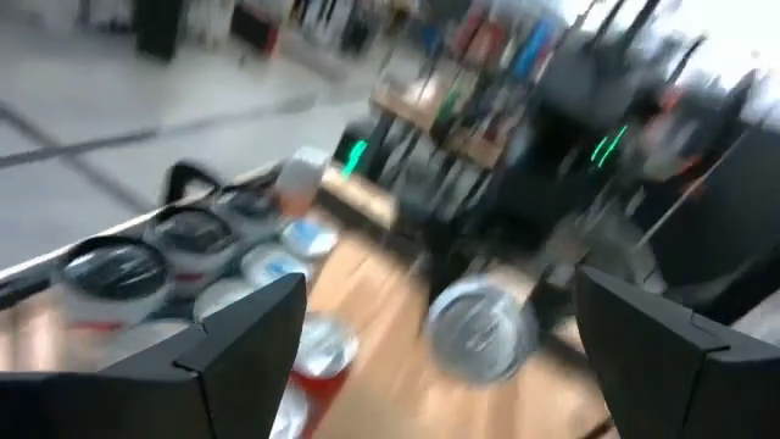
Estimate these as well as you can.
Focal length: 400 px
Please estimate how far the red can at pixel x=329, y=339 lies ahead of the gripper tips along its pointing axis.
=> 0.155 meters
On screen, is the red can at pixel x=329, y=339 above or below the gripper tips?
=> Below
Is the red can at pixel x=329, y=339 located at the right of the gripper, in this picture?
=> No
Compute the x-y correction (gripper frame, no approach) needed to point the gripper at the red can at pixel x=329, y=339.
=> Left by 0.058 meters and down by 0.130 meters
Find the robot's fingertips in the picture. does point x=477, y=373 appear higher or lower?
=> Lower
